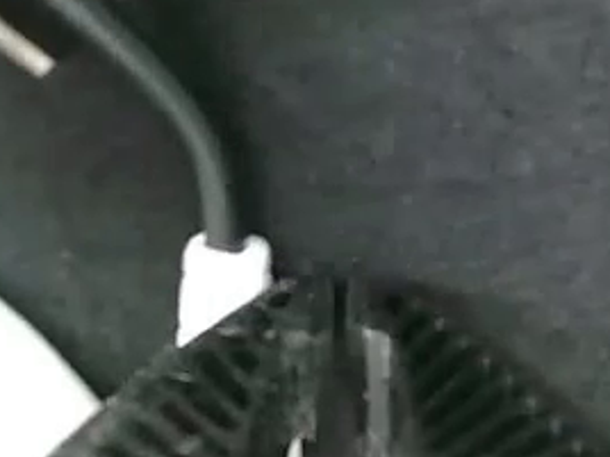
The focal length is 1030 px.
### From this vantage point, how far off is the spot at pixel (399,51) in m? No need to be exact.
0.10

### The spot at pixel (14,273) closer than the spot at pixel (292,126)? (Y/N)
N

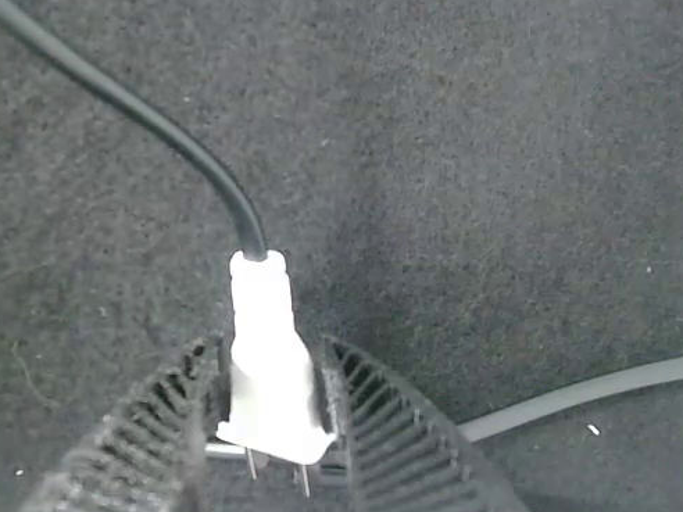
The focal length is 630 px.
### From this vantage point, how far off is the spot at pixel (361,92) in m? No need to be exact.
0.16

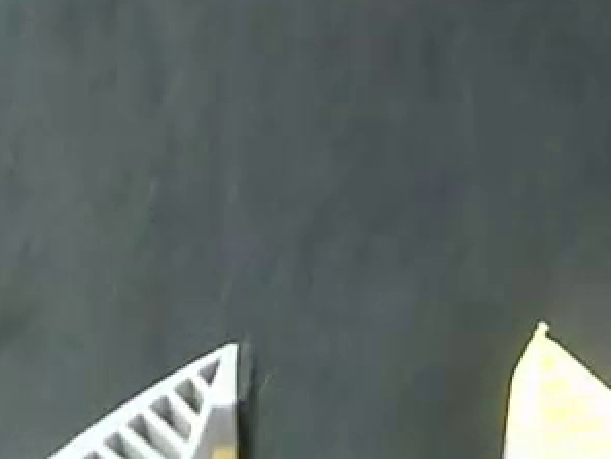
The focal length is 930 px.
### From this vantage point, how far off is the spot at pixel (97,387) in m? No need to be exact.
0.19

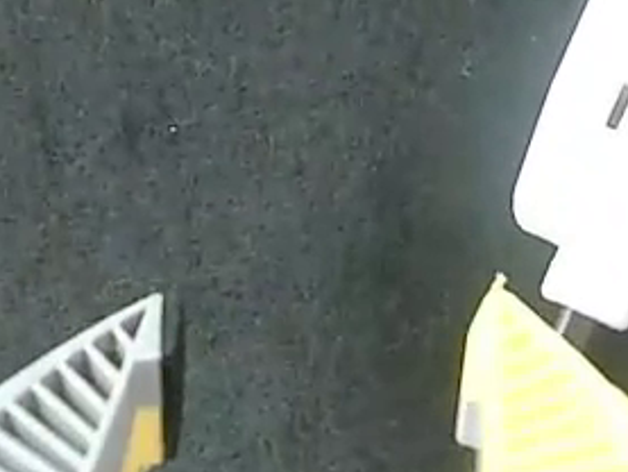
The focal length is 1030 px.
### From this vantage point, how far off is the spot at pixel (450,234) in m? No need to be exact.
0.15

